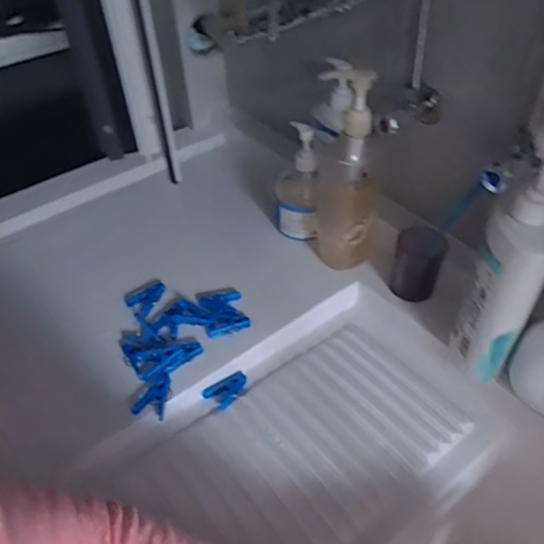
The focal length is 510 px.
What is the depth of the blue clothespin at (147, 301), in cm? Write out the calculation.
Opposite edges: (160, 280), (134, 314)
Physical size ≈ 5.7 cm
Apparent size = sqrt((160 - 134)^2 + (314 - 280)^2) = 43 px
Distance from the camera = focal length * physical size / apparent size = 510 * 5.7 / 43 = 67.6 cm
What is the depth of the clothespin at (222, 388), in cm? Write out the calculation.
Opposite edges: (203, 397), (245, 375)
Physical size ≈ 5.6 cm
Apparent size = sqrt((245 - 203)^2 + (397 - 375)^2) = 47 px
Distance from the camera = focal length * physical size / apparent size = 510 * 5.6 / 47 = 60.8 cm
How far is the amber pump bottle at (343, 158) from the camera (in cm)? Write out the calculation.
Opposite edges: (347, 68), (345, 269)
Physical size ≈ 25.6 cm
Apparent size = sqrt((347 - 345)^2 + (269 - 68)^2) = 201 px
Distance from the camera = focal length * physical size / apparent size = 510 * 25.6 / 201 = 65.0 cm
